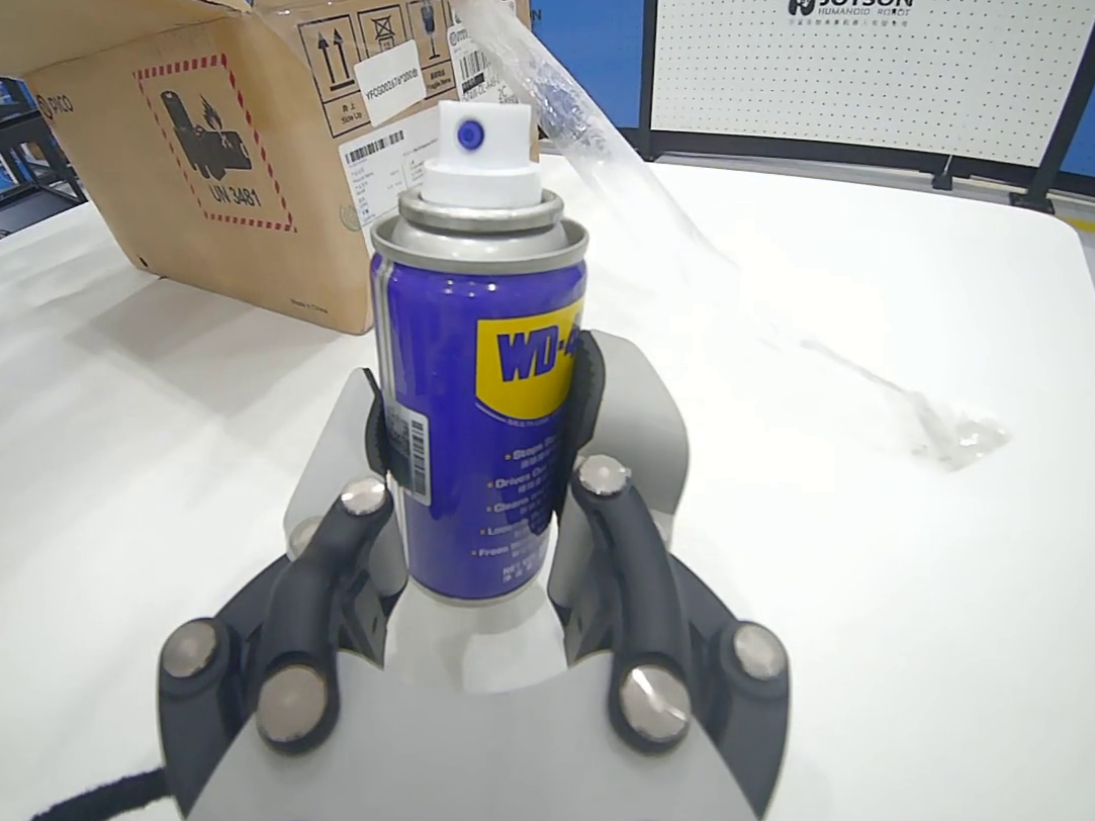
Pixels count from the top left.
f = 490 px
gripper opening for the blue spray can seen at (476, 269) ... 1.5 in
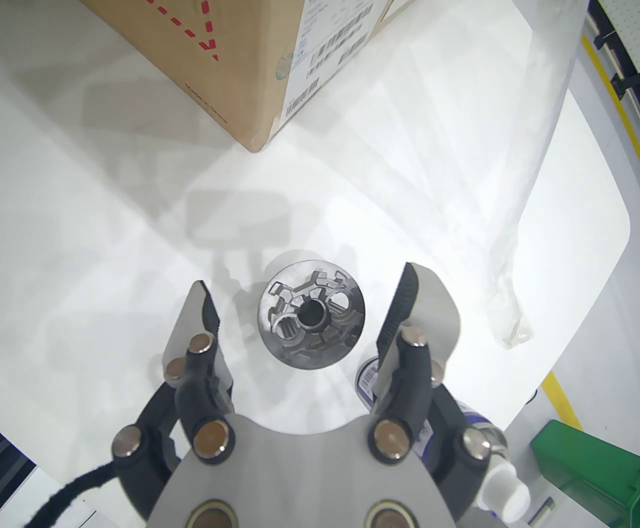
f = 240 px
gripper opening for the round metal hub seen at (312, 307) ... 2.2 in
